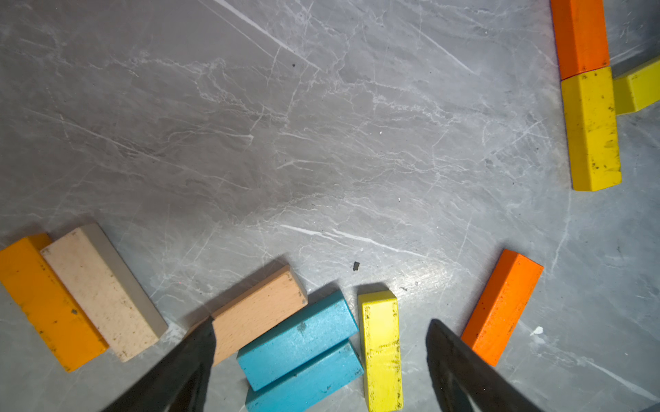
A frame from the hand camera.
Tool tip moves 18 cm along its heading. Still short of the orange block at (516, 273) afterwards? Nope.
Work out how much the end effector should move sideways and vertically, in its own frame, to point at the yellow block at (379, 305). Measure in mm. Right 44 mm / down 60 mm.
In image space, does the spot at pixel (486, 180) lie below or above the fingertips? Above.
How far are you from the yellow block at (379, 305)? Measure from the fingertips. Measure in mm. About 97 mm.
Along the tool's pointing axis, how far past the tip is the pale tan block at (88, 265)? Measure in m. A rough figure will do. About 0.06 m.
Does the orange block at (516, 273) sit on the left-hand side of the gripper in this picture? Nope.
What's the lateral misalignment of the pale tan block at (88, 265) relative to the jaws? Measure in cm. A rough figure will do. Left 16 cm.
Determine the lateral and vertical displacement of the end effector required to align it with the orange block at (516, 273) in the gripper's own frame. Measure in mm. Right 161 mm / down 48 mm.
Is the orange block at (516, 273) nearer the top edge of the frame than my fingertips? Yep.
